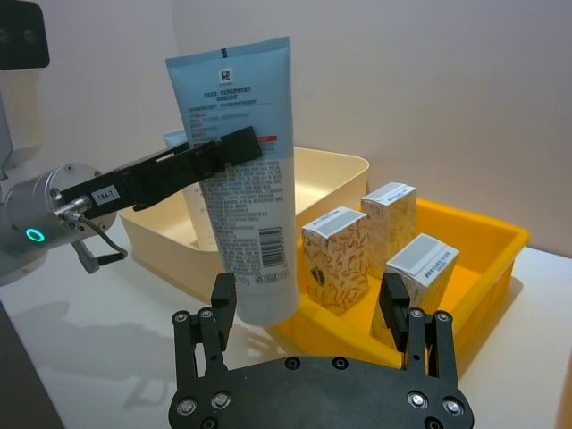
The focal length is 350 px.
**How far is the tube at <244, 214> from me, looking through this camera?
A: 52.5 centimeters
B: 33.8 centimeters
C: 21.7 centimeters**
C

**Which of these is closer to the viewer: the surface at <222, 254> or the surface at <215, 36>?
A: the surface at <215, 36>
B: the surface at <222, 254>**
B

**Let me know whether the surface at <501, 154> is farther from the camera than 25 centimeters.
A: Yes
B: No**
A

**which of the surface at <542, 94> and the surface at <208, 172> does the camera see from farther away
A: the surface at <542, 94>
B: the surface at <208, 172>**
A

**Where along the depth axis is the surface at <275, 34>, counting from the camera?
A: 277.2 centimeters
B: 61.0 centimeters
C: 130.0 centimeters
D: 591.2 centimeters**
B

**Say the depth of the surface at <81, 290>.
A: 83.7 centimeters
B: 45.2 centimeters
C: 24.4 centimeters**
B

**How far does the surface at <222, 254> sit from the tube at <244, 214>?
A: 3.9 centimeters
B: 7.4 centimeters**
A

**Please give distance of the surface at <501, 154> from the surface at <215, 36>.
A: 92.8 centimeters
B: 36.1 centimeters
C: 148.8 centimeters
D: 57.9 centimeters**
D

